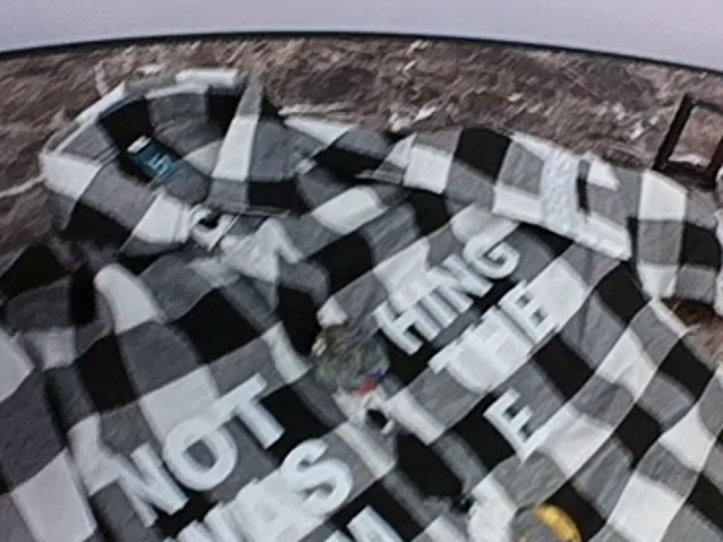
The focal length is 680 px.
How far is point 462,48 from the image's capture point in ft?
1.878

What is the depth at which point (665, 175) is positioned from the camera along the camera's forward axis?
55.3 cm

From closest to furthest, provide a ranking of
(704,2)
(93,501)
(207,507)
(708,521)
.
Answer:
(93,501)
(207,507)
(708,521)
(704,2)

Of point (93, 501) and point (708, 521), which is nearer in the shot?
point (93, 501)

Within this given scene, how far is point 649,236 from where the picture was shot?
0.484m

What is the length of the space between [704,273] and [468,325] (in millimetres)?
198

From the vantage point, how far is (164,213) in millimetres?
376

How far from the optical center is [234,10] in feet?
1.693

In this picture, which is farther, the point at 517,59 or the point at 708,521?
the point at 517,59

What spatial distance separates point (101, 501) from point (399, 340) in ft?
0.624

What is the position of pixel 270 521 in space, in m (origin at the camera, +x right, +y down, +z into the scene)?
(-0.046, 0.123, 0.315)

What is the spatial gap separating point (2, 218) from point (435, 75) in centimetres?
34.6

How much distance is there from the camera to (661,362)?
42.1cm

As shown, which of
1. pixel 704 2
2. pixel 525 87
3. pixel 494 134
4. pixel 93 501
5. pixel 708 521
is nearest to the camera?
pixel 93 501

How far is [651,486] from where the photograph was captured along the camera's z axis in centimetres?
36.8

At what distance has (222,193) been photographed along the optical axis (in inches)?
15.66

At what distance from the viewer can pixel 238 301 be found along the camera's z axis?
36.1cm

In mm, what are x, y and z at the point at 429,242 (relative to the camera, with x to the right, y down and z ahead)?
(42, -18, 423)

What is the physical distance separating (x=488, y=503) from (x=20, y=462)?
24.0 cm

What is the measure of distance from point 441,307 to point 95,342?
8.00 inches

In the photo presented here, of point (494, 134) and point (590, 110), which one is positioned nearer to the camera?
point (494, 134)

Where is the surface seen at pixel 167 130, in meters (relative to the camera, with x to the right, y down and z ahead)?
(-0.127, -0.094, 0.429)

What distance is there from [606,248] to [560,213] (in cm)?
4.0
